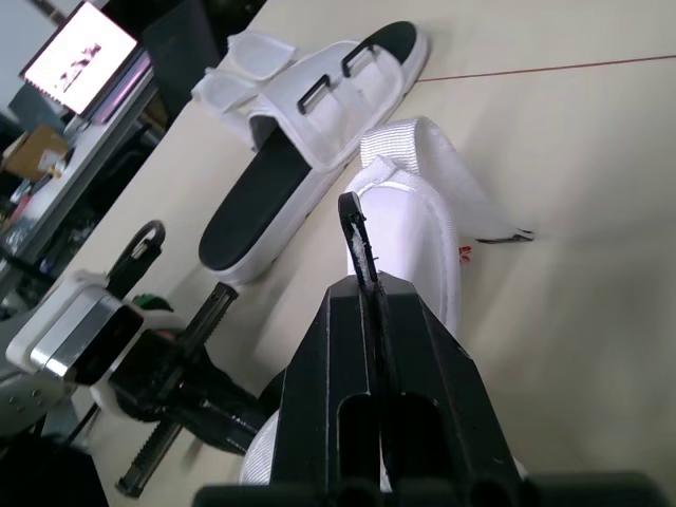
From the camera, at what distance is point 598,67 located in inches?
8.73

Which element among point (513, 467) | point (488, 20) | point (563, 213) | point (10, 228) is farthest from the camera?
point (10, 228)

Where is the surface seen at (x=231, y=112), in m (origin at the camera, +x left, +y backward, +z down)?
(0.097, -0.366, -0.129)

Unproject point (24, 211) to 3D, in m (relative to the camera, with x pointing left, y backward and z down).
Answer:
(0.994, -1.277, -0.142)

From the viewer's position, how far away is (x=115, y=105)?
131.2 centimetres

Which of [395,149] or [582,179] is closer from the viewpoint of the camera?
[395,149]

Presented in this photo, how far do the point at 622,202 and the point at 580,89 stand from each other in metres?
0.08

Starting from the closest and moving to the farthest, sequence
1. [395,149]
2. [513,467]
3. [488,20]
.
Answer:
[513,467] < [395,149] < [488,20]

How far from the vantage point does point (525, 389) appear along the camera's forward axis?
0.17m

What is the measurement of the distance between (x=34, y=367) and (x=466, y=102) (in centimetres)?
27.9

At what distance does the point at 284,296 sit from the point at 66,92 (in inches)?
59.36

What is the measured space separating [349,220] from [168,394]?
0.17m

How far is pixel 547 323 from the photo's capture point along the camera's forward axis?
0.571 ft

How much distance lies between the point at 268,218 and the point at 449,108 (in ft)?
0.49

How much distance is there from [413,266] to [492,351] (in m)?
0.08

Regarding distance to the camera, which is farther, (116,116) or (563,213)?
(116,116)

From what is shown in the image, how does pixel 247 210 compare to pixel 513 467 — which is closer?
pixel 513 467

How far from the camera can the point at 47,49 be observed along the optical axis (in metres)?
1.31

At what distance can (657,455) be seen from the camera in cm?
13.4

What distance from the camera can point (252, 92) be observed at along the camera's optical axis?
0.35 meters

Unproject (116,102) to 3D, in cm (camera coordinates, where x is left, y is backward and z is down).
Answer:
(72.7, -132.0, -49.9)

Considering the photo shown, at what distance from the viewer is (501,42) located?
0.28 m

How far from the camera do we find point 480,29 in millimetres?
302
